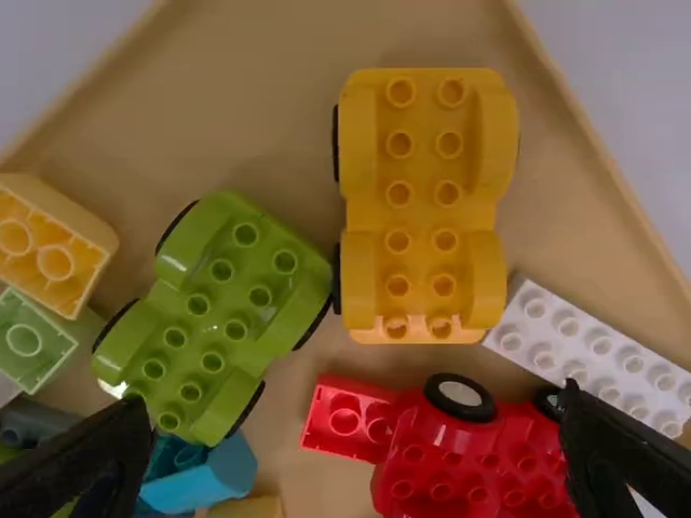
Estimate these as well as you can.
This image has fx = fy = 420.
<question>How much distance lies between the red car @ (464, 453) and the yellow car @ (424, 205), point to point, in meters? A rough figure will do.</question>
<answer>About 0.09 m</answer>
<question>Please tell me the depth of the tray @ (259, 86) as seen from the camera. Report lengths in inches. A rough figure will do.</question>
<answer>About 6 in</answer>
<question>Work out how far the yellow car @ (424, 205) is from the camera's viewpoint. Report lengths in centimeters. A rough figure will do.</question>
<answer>About 14 cm</answer>
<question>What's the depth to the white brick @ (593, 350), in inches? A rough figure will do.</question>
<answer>About 7 in</answer>
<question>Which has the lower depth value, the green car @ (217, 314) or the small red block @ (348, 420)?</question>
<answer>The green car</answer>
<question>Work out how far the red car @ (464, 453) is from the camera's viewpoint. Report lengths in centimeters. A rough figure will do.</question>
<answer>About 15 cm</answer>
